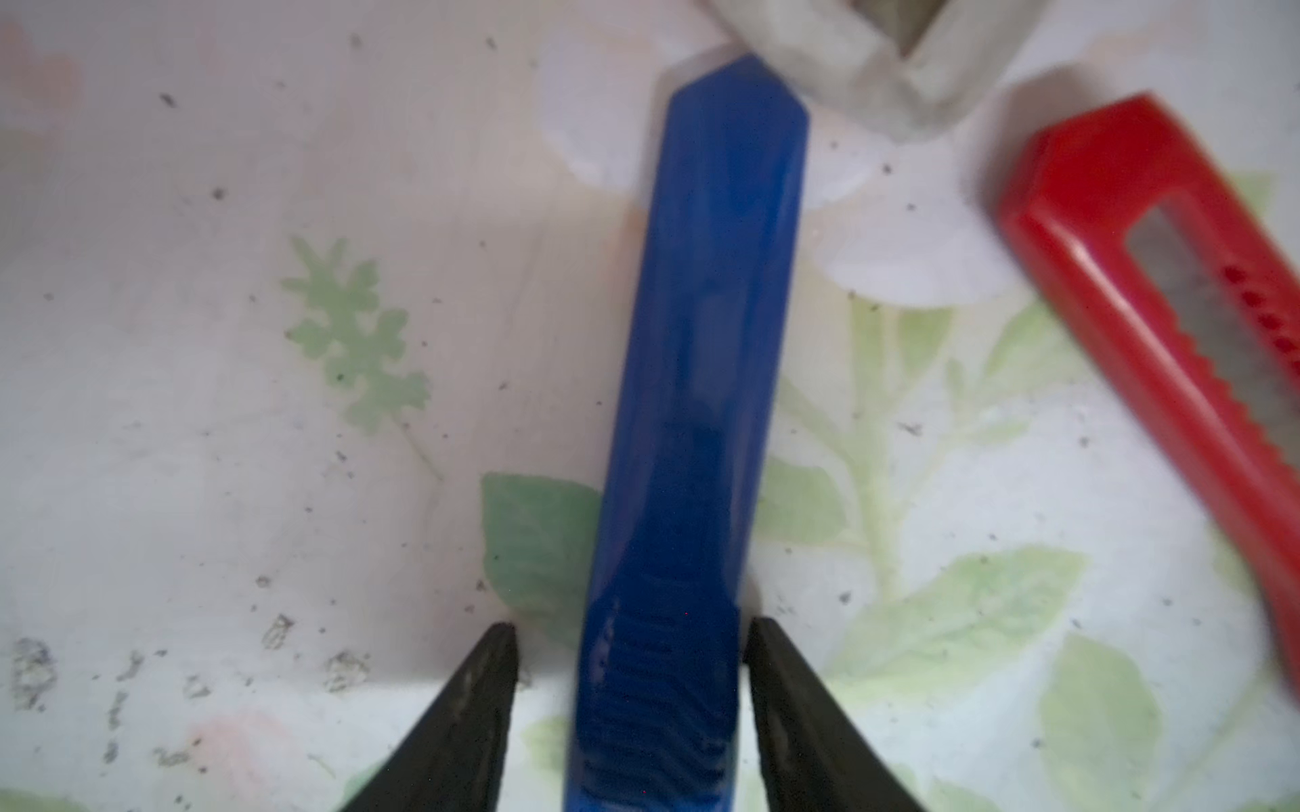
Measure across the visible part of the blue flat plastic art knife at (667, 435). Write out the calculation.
True span: about 2.7 cm
Endpoints: (614, 429), (764, 446)
Span in pixels = sqrt((764 - 614)^2 + (446 - 429)^2) = 151 px
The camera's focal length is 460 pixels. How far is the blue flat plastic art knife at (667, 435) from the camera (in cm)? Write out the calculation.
Depth = focal length * true span / span in pixels = 460 * 2.7 / 151 = 8.2 cm
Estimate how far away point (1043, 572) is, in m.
0.091
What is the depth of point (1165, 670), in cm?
9.5
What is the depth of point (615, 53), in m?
0.074
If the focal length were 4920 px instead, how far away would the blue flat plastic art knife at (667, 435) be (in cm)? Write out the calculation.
Depth = focal length * true span / span in pixels = 4920 * 2.7 / 151 = 88.0 cm
